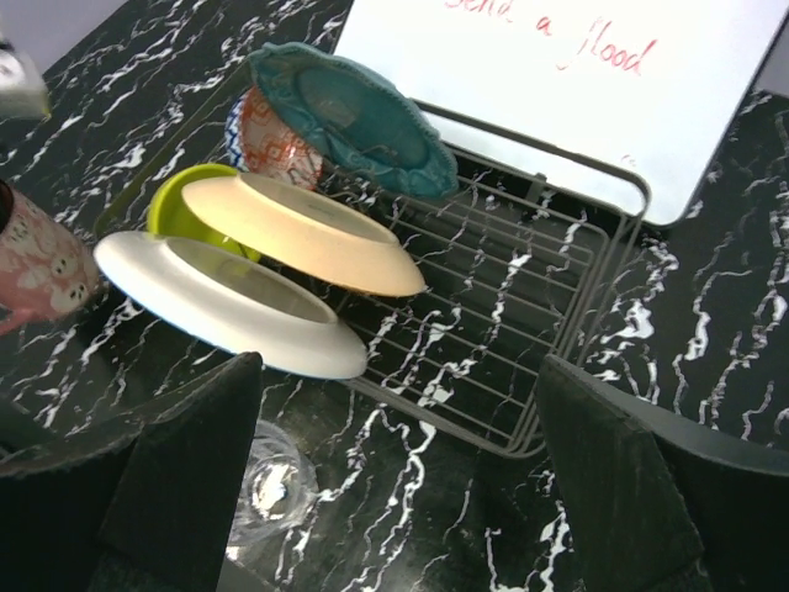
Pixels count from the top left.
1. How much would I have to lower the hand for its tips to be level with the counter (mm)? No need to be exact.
288 mm
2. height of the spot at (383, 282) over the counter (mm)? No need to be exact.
130 mm
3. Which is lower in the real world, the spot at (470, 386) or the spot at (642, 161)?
the spot at (470, 386)
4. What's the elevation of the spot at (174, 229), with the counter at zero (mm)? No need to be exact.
107 mm
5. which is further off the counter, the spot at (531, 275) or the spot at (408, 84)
the spot at (408, 84)
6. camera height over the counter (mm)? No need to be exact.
430 mm
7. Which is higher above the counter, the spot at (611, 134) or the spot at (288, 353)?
the spot at (288, 353)
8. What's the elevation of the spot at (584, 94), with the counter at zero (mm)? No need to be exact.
73 mm
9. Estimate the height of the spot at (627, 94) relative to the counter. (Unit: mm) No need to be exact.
77 mm
